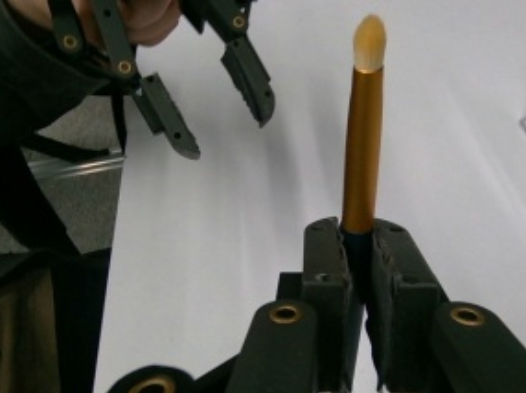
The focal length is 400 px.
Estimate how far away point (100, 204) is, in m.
1.154
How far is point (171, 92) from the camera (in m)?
0.372
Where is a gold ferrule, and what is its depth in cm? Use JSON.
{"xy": [365, 112], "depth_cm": 8.2}
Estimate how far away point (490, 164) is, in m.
0.284
